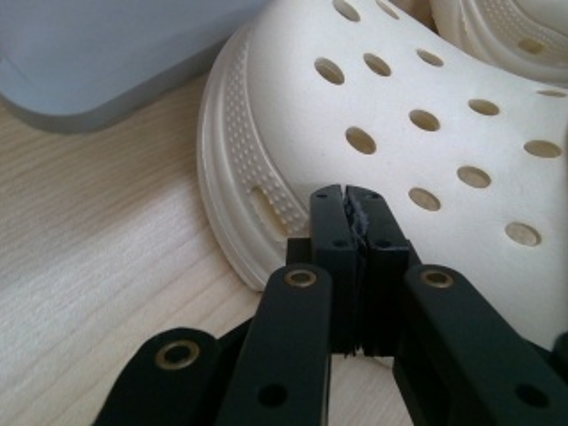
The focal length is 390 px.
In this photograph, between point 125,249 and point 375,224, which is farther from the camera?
point 125,249

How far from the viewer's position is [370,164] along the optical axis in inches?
4.78

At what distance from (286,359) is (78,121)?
0.126 meters

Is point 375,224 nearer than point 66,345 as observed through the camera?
Yes

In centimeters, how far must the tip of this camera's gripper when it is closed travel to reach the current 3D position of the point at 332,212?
1.8

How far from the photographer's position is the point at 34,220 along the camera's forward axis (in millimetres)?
133

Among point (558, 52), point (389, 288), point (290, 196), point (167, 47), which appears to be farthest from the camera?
point (558, 52)

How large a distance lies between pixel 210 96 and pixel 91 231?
0.205 feet

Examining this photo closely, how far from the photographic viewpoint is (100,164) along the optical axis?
14.5 cm

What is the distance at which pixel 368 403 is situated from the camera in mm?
144

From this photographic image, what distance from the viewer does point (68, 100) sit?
13.9cm

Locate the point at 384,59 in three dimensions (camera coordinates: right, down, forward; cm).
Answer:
(4.1, -6.2, 15.3)

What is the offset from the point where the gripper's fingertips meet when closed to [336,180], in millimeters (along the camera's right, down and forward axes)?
(0, -12, 3)

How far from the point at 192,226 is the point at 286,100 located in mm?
61

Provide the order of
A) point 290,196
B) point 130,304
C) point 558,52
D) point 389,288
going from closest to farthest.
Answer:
point 389,288, point 290,196, point 130,304, point 558,52

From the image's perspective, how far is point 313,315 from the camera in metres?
0.064

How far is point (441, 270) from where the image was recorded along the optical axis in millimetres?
75

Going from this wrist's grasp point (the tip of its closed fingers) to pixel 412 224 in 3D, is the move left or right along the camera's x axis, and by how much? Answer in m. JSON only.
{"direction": "right", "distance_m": 0.022}

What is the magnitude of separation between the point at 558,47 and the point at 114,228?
0.237m

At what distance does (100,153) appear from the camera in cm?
14.7

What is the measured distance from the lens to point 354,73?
0.458 ft

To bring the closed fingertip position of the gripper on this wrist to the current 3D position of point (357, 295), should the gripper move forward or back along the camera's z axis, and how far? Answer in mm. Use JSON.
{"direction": "back", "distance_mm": 29}

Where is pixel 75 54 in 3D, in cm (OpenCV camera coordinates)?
(-7.7, -5.9, 14.7)

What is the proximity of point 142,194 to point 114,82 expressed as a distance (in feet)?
0.140

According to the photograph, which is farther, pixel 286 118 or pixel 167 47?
pixel 167 47

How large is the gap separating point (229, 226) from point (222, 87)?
0.047 metres

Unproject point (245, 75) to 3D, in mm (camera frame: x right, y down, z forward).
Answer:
(-12, -44, 125)
